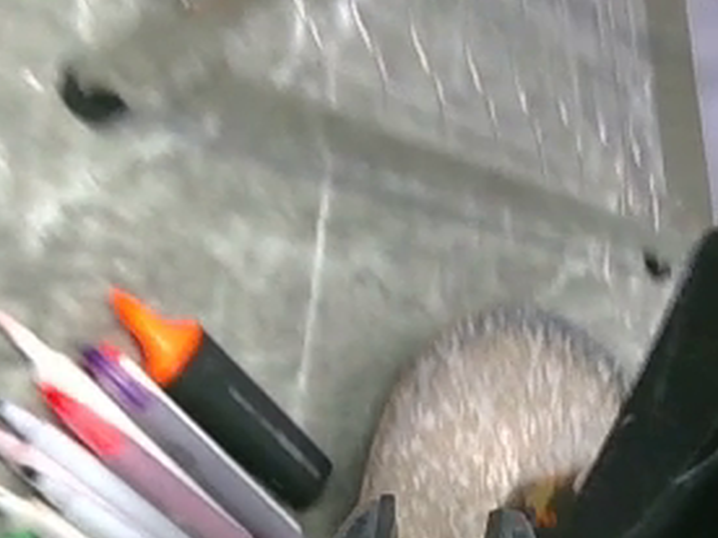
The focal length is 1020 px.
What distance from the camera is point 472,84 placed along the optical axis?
55.0 centimetres

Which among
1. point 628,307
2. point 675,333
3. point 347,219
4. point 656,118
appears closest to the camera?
point 675,333

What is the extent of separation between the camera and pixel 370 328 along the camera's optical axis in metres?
0.432

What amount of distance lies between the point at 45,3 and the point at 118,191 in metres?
0.067

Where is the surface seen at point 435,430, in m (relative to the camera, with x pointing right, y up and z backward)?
(0.032, -0.068, -0.424)

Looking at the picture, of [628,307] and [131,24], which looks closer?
[131,24]

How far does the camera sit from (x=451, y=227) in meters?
0.495

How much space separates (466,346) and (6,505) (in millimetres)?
216

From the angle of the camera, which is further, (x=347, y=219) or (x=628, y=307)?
(x=628, y=307)

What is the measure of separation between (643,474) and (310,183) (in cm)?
28.7

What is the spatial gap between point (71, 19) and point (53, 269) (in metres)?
0.095

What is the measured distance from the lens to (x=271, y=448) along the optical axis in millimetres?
355

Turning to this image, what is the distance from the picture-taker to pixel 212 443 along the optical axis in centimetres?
33.7

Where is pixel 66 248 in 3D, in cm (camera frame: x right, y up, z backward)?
(-9.2, 0.5, -34.3)

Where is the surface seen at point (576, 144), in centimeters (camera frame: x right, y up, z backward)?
(13.1, 7.4, -61.4)

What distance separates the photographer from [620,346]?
0.577m

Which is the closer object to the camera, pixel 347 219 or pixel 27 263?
pixel 27 263

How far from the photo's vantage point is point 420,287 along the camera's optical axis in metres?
0.464

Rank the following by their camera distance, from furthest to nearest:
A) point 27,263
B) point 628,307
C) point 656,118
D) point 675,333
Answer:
point 656,118 > point 628,307 > point 27,263 > point 675,333

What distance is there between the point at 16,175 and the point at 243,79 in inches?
4.51

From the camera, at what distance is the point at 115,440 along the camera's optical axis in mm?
314

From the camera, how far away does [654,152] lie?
656mm

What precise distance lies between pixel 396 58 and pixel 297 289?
153 mm
